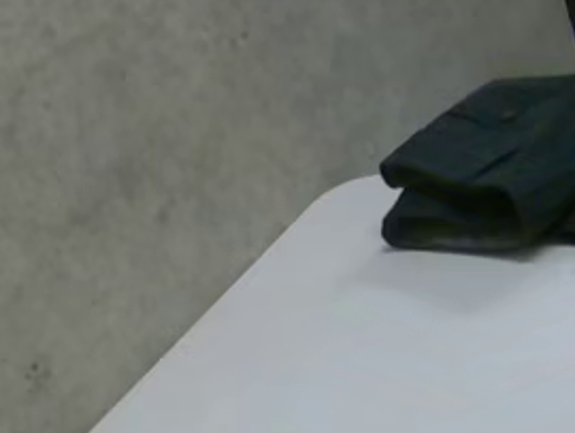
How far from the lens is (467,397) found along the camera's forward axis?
21.11 inches

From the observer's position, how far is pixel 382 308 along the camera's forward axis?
2.255 feet

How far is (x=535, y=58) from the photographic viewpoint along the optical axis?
4.864 feet

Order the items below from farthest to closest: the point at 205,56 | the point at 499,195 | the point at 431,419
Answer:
the point at 205,56, the point at 499,195, the point at 431,419

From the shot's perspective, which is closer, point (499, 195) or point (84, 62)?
point (499, 195)

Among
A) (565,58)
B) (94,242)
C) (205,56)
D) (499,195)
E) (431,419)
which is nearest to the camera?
(431,419)

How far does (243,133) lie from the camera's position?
93.9 centimetres

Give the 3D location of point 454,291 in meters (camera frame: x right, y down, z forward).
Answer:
(0.124, 0.055, 0.657)

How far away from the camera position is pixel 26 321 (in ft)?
2.35

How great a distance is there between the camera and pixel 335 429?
1.870 ft

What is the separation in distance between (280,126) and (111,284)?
0.30 meters

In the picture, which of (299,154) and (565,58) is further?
(565,58)

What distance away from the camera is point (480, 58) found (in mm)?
1342

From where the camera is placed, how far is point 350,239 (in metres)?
0.84

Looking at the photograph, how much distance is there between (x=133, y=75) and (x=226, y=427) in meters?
0.37

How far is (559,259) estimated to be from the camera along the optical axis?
2.047 ft

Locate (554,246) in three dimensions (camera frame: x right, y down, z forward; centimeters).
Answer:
(19.4, 2.0, 64.2)

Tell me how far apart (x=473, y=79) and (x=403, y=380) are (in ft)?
2.73

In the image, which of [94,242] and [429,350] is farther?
[94,242]

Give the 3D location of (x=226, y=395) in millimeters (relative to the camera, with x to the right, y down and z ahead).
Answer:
(-50, 141, 682)

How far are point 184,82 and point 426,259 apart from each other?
12.93 inches

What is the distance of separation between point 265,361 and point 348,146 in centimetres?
43.5

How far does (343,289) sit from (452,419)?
0.24m
